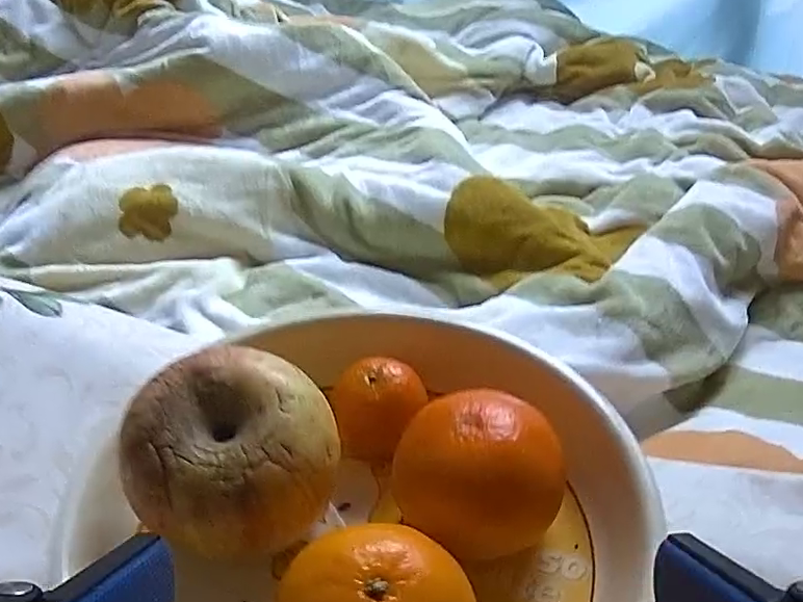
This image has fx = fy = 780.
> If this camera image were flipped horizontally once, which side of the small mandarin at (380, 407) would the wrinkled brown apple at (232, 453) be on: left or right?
Right.
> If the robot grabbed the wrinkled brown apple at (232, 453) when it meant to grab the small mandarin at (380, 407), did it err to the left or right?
Left.
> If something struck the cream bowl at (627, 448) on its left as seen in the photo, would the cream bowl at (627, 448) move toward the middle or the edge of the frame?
The edge.
